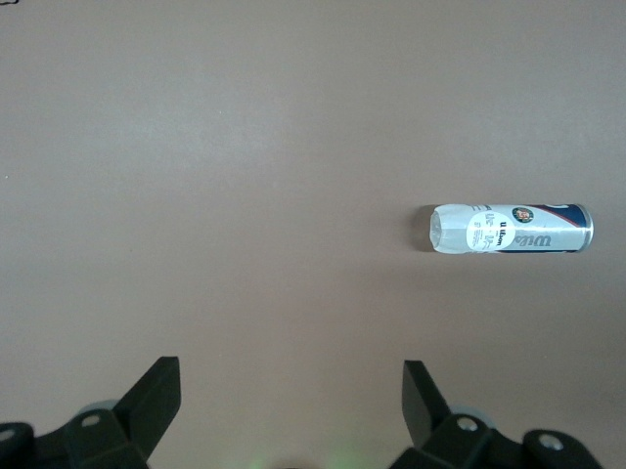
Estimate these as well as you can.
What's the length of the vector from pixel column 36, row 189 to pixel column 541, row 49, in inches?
Taking depth into account, pixel column 36, row 189 and pixel column 541, row 49 are 32.3 inches apart.
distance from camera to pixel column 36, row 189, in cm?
The estimated depth of pixel column 36, row 189 from the camera is 61.3 centimetres.
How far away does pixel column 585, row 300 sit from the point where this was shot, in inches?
The depth of pixel column 585, row 300 is 24.8 inches.
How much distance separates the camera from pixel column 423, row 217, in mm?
The z-distance from the camera to pixel column 423, row 217 is 610 millimetres.
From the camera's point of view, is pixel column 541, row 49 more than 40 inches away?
no
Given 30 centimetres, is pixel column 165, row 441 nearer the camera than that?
no
